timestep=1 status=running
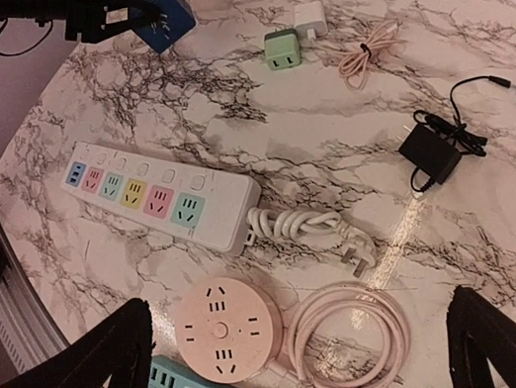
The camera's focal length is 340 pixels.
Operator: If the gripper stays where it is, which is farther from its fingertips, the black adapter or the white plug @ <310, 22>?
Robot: white plug
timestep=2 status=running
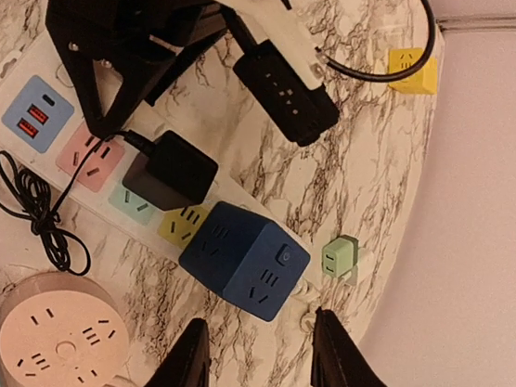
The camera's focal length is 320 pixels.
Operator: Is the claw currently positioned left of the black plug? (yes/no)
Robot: yes
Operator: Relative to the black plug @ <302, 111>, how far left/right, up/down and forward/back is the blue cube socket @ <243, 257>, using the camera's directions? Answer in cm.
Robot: left by 2.8, down by 7.9, forward by 4.7
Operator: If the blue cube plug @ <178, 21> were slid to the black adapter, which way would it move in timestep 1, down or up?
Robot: down
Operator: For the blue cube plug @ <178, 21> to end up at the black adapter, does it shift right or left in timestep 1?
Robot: right
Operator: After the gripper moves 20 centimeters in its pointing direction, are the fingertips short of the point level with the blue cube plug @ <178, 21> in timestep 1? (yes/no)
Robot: yes
